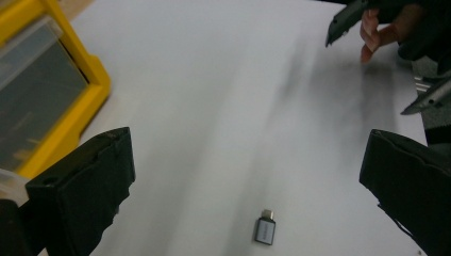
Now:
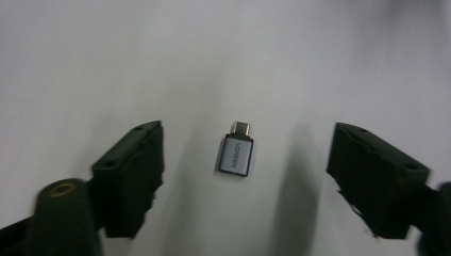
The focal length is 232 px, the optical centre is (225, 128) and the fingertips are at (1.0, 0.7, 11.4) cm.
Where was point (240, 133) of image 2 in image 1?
[267, 217]
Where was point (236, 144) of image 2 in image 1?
[265, 224]
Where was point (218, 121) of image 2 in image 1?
[253, 207]
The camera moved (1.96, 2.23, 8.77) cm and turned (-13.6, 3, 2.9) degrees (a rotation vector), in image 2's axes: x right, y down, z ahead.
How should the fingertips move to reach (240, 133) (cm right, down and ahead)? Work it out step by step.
In image 1: (267, 217)
Lens distortion: small
Corrected for the turn = (267, 217) rotated by (13.6, -3, -2.9) degrees = (255, 156)
Disparity in y = 156 - 133 = 23 px
Pixels from centre = 156 - 128 = 28 px
Depth = (focal length · move down - pixels from centre · move ahead) / disparity = (232 · 2.23 - 28 · 8.77) / 23 = (517.36 - 245.56) / 23 = 271.8 / 23 = 11.8 cm
Right of the camera = (x - centre x) · depth / focal length = (240 - 225) · 11.8 / 232 = 0.8 cm
Down from the camera = (y - centre y) · depth / focal length = (133 - 128) · 11.8 / 232 = 0.3 cm
Offset = (right, down, depth) - fingertips = (0.8, 0.3, 11.8) - (1.0, 0.7, 11.4) = (-0.2, -0.4, 0.4) cm
Between the fingers? maybe
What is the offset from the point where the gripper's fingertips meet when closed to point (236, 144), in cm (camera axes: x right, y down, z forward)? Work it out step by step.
In image 1: (265, 224)
Lens distortion: small
Corrected for the turn = (265, 224) rotated by (13.6, -3, -2.9) degrees = (254, 162)
Disparity in x = 254 - 236 = 18 px
Pixels from centre = 254 - 225 = 29 px
Depth = (focal length · move right - pixels from centre · move ahead) / disparity = (232 · 1.96 - 29 · 8.77) / 18 = (454.72 - 254.33) / 18 = 200.39 / 18 = 11.1 cm
Right of the camera = (x - centre x) · depth / focal length = (236 - 225) · 11.1 / 232 = 0.5 cm
Down from the camera = (y - centre y) · depth / focal length = (144 - 128) · 11.1 / 232 = 0.8 cm
Offset = (right, down, depth) - fingertips = (0.5, 0.8, 11.1) - (1.0, 0.7, 11.4) = (-0.5, 0.1, -0.3) cm
Between the fingers? yes
